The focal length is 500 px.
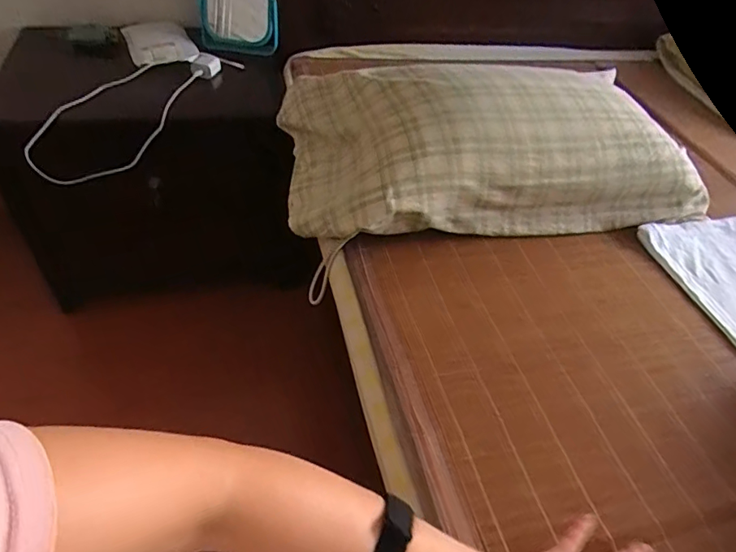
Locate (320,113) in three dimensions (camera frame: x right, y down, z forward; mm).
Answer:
(-79, -270, 827)

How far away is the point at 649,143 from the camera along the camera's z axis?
0.757 metres

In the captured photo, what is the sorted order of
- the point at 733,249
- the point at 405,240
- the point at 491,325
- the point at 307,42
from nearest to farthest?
the point at 491,325, the point at 405,240, the point at 733,249, the point at 307,42

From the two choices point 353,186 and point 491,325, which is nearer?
point 491,325

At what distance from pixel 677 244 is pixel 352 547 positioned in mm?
685

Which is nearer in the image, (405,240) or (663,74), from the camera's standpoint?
(405,240)

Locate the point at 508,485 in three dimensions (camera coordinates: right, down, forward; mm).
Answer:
(135, 202, 479)

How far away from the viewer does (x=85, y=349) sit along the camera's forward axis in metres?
1.361

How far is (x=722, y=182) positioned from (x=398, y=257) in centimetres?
65.2

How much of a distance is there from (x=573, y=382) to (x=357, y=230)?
1.041 feet

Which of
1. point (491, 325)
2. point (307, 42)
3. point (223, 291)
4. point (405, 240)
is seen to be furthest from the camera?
point (223, 291)

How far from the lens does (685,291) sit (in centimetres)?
69.1

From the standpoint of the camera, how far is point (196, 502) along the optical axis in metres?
0.269

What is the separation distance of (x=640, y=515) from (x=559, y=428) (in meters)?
0.102

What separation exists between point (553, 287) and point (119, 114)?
75.6 cm

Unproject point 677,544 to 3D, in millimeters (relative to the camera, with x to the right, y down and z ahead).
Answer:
(286, 248, 460)

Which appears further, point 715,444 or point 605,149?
point 605,149

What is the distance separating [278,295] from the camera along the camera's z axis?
126.7 centimetres

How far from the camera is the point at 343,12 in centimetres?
113.7

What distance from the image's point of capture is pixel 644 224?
769 millimetres

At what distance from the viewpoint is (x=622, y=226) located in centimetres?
76.7

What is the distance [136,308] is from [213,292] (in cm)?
22.7

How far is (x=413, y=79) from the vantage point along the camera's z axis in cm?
77.7
